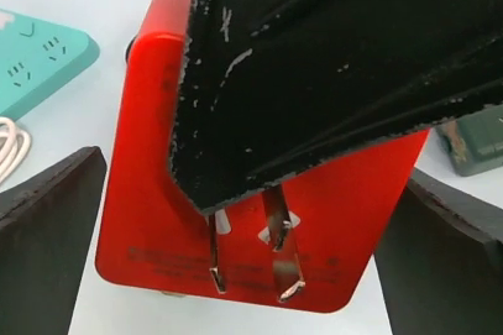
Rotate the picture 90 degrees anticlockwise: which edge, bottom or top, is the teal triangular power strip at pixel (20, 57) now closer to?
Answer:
bottom
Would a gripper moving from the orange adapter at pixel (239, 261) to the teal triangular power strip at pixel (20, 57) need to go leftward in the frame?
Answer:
yes
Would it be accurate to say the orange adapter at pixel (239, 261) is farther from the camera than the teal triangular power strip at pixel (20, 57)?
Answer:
no
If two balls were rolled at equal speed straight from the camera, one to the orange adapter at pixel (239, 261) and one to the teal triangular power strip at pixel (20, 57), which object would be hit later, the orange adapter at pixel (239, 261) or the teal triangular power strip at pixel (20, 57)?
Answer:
the teal triangular power strip
